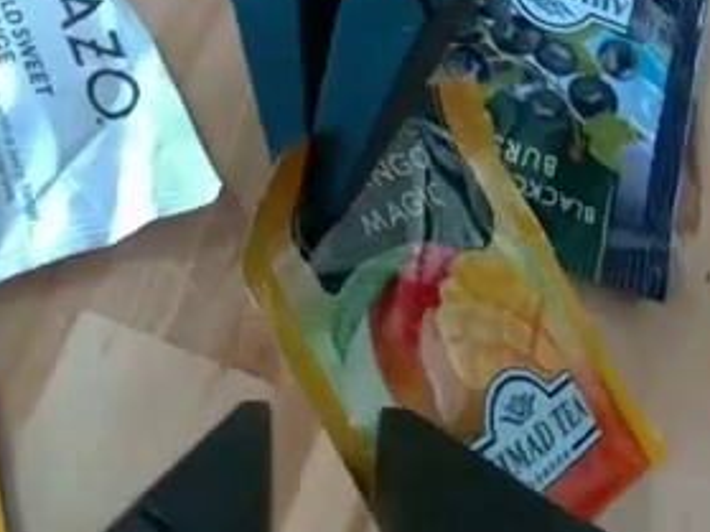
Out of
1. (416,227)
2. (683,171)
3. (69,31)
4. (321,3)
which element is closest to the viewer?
(321,3)

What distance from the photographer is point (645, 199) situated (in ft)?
0.543

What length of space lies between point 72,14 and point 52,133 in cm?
2.6

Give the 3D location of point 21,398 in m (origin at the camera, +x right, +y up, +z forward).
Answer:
(-0.053, -0.021, 0.125)

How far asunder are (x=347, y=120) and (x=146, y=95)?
0.189 feet

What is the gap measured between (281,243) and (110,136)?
0.049 meters

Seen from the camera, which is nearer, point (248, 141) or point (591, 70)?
point (248, 141)

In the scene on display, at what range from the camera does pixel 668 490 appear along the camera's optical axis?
0.480 ft

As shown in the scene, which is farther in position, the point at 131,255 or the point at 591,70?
the point at 591,70

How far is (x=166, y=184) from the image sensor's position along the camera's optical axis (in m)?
0.143

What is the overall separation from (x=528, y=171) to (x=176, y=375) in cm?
7.6

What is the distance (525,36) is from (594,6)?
0.020 m

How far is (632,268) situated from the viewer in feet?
0.522

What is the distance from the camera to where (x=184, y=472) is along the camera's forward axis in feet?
0.263

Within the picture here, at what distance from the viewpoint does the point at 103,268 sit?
13.6cm

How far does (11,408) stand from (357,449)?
5.6 cm

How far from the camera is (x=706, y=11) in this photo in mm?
189

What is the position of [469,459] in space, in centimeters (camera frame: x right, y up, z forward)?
(1.2, -2.1, 8.9)

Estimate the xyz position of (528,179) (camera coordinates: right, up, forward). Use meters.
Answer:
(0.032, 0.016, 0.159)

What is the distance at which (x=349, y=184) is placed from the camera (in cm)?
11.3

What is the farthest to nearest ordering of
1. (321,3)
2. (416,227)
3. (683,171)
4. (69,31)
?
(683,171), (69,31), (416,227), (321,3)

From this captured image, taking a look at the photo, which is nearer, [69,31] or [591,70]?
[69,31]

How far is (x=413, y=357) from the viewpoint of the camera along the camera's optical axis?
4.72 inches
